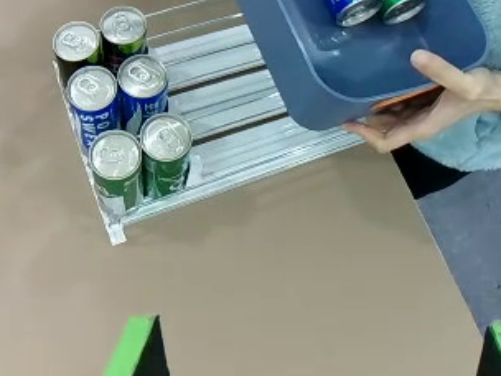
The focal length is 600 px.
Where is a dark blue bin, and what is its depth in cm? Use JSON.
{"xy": [348, 71], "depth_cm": 58.0}
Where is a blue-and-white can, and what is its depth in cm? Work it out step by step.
Location: (142, 75)
Endpoints: (121, 94), (167, 94)
Apparent span = 167 − 121 = 46 px
True span ≈ 4.8 cm
Distance from the camera = focal length × true span / apparent span = 600 × 4.8 / 46 = 62.6 cm
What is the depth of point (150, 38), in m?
0.766
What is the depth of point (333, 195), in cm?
74.6
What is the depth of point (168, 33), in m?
0.775
